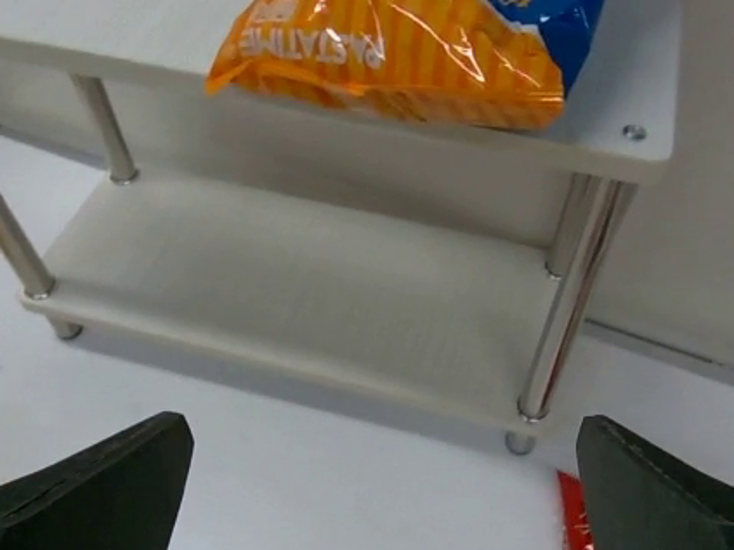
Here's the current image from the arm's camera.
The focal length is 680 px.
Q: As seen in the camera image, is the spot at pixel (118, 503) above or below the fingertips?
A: below
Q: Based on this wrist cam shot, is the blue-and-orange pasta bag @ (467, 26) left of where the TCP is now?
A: nope
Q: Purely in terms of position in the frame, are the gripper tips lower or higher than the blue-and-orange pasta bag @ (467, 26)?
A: lower
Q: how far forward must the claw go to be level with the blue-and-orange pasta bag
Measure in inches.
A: 7.8 inches
